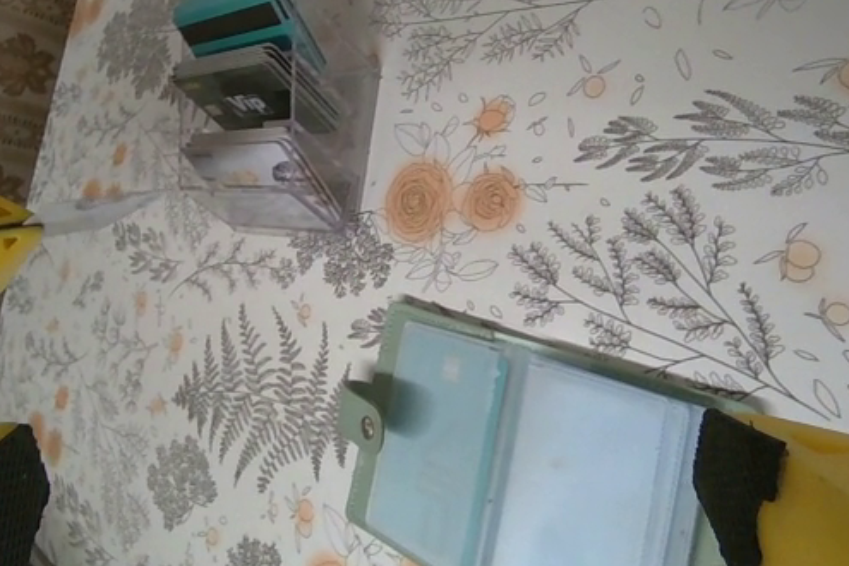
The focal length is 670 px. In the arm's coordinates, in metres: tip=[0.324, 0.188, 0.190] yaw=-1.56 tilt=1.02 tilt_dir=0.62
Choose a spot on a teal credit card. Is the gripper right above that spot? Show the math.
Teal credit card: at (427, 499)
Spot straight below the gripper: (736, 428)
Gap right in the image ≈ -0.123 m
Gap up in the image ≈ -0.027 m
Image right, in the arm's axes = (cos(yaw), sin(yaw)) = (cos(-1.56), sin(-1.56)) = (0.011, -1.000)
Image up, in the arm's axes = (-sin(yaw), cos(yaw)) = (1.000, 0.011)
Move = gap right · image right + gap up · image up = -0.123 · (0.011, -1.000) + (-0.027) · (1.000, 0.011) = (-0.028, 0.123) m
New position = tip + move = (0.324, 0.188) + (-0.028, 0.123) = (0.296, 0.311) m
Length of the move = √((-0.028)² + 0.123²) = 0.126 m
Lined up (within 0.02 m)? 0.126 ≥ 0.02, so no
